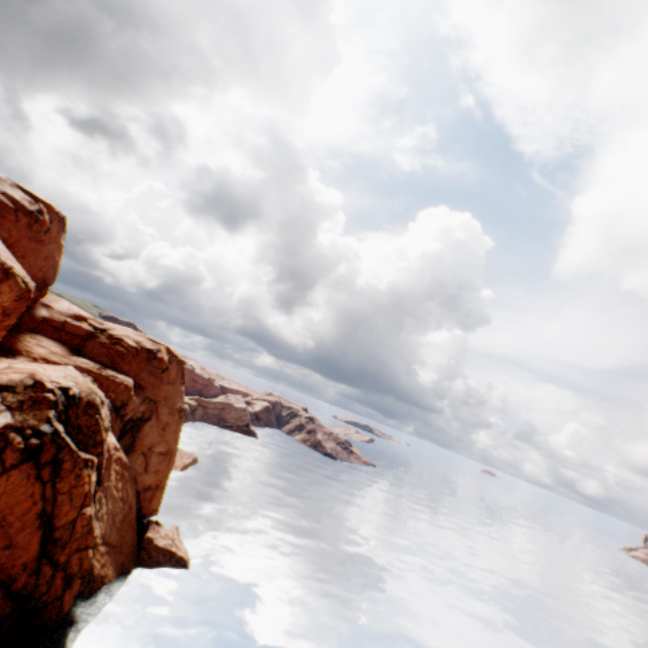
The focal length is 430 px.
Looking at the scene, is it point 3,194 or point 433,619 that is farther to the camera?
point 433,619

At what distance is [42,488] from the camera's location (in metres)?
26.8

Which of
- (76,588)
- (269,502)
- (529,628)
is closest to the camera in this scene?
(76,588)

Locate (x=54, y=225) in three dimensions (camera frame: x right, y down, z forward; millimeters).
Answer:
(-24105, -8611, 40765)

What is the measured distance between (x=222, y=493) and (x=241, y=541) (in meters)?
16.2

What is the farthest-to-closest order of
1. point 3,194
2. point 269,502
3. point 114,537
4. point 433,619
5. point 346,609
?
point 269,502
point 433,619
point 346,609
point 114,537
point 3,194

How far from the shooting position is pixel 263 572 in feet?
154

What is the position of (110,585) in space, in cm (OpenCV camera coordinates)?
(-1757, 2189, 3556)

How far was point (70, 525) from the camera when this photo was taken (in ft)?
95.3

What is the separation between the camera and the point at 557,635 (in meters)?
57.8

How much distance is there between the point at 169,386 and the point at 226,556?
20.9 metres

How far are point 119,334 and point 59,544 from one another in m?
25.4

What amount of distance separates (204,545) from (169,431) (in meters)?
13.7

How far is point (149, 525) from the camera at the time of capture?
42744mm

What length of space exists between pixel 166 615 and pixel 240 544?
1808 cm

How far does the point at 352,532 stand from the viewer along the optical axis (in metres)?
71.5

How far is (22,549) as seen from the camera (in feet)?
85.7

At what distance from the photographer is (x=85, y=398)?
31.7 m

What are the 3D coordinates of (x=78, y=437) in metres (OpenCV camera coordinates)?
(-17.13, 8.13, 30.85)

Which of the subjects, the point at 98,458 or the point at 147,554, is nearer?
the point at 98,458

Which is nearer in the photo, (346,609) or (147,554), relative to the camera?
(147,554)

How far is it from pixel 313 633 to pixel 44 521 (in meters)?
26.0

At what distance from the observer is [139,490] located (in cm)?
4788
